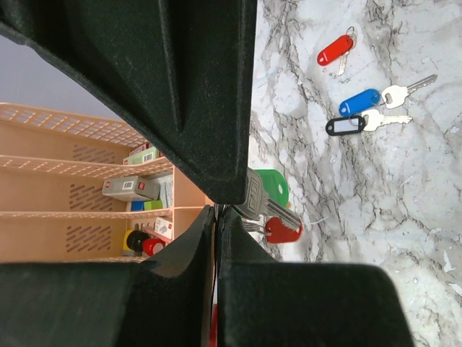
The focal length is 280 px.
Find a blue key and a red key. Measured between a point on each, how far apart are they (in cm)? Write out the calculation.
Blue key: at (368, 99), depth: about 32.9 cm
Red key: at (342, 45), depth: about 35.6 cm
Gap in the image plane: about 7.9 cm
Depth gap = 35.6 - 32.9 = 2.7 cm
Distance = sqrt(gap in the image plane^2 + depth gap^2) = sqrt(7.9^2 + 2.7^2) = 8.3 cm
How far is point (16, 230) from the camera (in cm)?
46.6
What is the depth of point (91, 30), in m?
0.081
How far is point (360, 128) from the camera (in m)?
0.331
